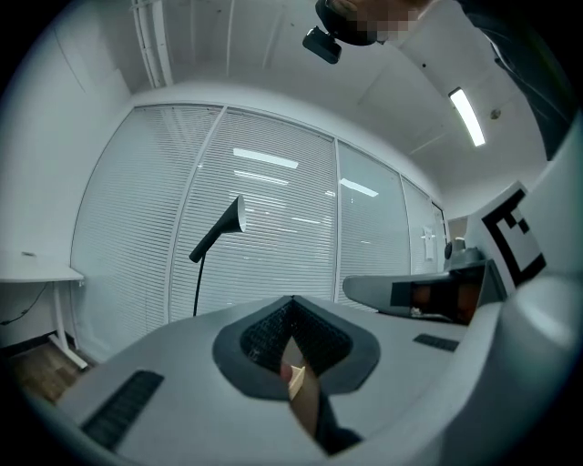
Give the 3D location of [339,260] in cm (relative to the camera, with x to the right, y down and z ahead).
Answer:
(34.3, 20.9, 94.6)

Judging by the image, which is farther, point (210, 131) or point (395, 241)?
point (395, 241)

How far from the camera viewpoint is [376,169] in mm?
1321

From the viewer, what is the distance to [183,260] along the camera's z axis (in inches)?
26.10

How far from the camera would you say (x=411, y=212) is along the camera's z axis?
4.725 ft

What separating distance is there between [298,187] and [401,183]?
59.28 inches

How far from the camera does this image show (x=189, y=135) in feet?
2.491

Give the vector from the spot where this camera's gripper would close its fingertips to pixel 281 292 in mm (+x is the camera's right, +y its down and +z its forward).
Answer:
(-72, 320, 690)

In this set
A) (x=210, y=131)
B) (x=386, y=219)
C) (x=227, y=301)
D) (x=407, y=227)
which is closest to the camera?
(x=227, y=301)

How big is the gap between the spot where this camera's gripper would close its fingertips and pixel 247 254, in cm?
72.6

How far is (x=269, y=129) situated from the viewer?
0.980 m

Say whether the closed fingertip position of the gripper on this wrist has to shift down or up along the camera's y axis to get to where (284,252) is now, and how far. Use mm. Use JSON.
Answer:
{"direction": "down", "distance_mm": 77}

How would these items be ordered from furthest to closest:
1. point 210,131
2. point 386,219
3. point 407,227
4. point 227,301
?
point 407,227, point 386,219, point 210,131, point 227,301

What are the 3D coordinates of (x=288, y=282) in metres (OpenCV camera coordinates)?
(-0.020, 0.317, 0.825)

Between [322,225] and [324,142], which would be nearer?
[322,225]

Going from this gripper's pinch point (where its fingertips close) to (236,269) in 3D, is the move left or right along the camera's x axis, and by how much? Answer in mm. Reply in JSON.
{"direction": "left", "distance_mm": 325}

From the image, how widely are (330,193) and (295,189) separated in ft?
0.951

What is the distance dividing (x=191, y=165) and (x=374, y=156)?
1769 mm

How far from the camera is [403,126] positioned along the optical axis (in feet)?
5.680

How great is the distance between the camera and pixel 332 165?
110.7 centimetres

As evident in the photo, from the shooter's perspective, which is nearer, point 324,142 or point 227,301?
point 227,301

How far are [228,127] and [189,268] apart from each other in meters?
1.054

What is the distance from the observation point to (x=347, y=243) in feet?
3.310

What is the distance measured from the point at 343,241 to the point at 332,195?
0.374 meters

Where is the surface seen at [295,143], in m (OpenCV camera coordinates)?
(0.034, -0.739, 1.032)

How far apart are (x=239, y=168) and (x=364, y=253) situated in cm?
115.3

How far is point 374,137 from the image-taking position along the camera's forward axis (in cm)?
146.6
